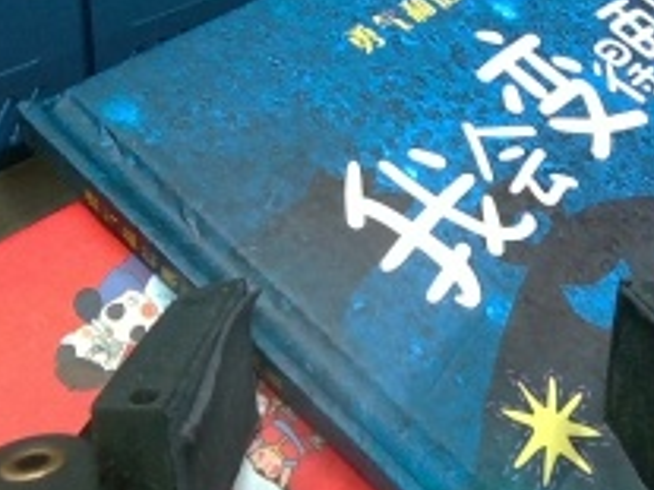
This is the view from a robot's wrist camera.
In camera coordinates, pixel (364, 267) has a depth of 103 mm.
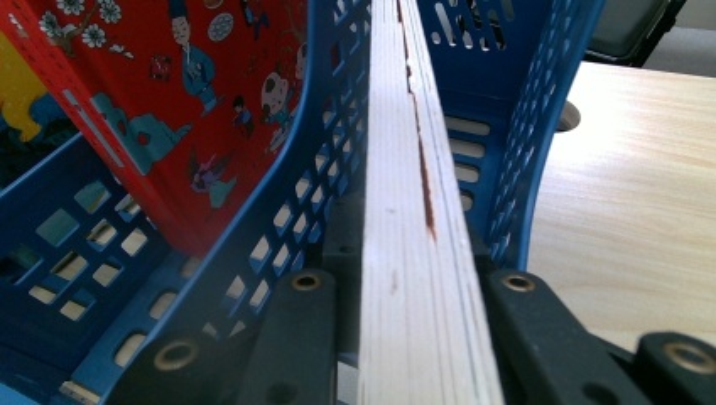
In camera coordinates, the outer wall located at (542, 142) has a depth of 112 mm.
